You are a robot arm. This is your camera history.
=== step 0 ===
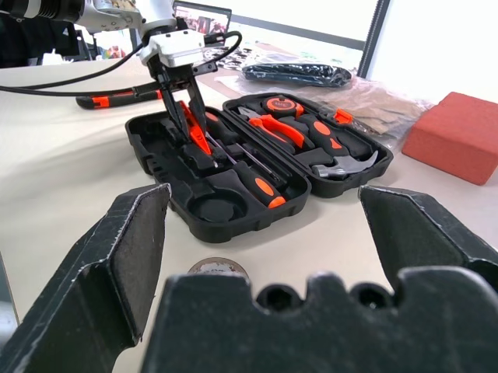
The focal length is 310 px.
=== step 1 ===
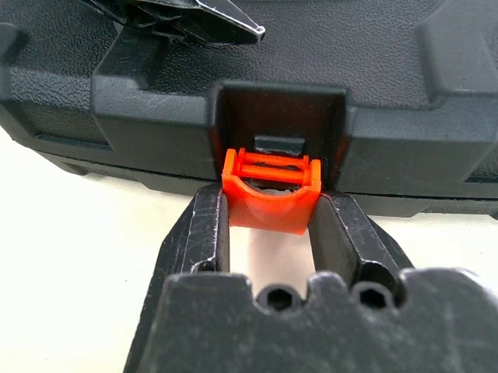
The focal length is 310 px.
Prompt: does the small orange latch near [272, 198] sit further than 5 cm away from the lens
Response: Yes.

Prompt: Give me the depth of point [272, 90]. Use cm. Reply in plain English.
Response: Measured from the camera, point [272, 90] is 8.5 cm away.

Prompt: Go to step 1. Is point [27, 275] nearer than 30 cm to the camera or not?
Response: Yes.

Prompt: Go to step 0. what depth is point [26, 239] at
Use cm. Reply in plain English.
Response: The picture puts point [26, 239] at a depth of 28.3 cm.

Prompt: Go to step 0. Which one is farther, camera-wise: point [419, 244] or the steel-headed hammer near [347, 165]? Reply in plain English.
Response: In terms of distance to the camera, between point [419, 244] and the steel-headed hammer near [347, 165] the larger belongs to the steel-headed hammer near [347, 165].

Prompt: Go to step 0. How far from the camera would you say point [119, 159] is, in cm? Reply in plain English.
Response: Point [119, 159] has a depth from the camera of 39.7 cm.

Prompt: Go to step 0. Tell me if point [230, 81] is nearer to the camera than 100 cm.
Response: Yes.

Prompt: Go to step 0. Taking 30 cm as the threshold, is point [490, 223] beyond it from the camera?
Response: Yes.

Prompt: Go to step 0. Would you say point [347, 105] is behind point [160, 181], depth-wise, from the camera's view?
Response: Yes.

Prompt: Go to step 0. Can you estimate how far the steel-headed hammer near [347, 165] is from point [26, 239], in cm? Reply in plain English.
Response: Straight-line distance, point [26, 239] to the steel-headed hammer near [347, 165]: 35.3 cm.

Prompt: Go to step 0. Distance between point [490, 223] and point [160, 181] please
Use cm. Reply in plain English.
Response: Between point [490, 223] and point [160, 181], the distance is 38.1 cm.

